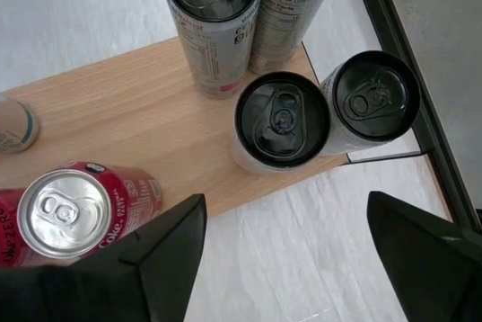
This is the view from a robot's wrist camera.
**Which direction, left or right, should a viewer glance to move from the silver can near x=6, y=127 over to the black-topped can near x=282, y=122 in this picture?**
right

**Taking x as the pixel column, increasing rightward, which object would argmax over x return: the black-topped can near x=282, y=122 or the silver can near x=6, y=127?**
the black-topped can

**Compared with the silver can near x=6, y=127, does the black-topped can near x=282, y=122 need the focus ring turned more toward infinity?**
no

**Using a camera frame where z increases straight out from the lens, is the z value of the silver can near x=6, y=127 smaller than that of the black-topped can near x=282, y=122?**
no

